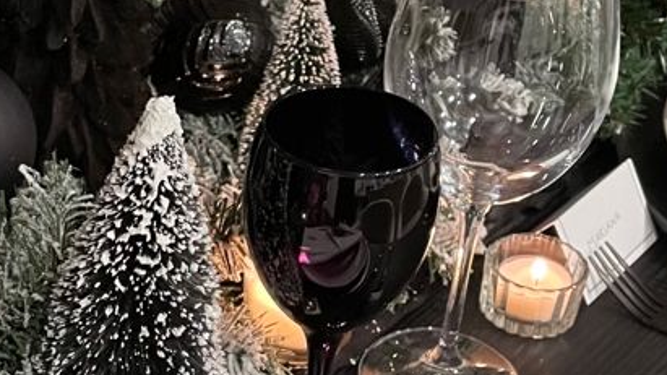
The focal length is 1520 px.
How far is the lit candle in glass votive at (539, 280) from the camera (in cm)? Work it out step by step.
Edge pixels: (479, 287), (585, 287)
Real size ~ 5.5 cm
Apparent size = 585 - 479 = 106 px
Depth = focal length * real size / apparent size = 1520 * 5.5 / 106 = 78.9 cm
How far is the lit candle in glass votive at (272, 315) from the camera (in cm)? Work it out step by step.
Edge pixels: (243, 274), (305, 357)
Real size ~ 5.1 cm
Apparent size = sqrt((305 - 243)**2 + (357 - 274)**2) = 104 px
Depth = focal length * real size / apparent size = 1520 * 5.1 / 104 = 74.5 cm
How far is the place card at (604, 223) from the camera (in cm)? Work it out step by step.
Edge pixels: (629, 159), (588, 304)
Real size ~ 8.4 cm
Apparent size = sqrt((629 - 588)**2 + (304 - 159)**2) = 151 px
Depth = focal length * real size / apparent size = 1520 * 8.4 / 151 = 84.6 cm
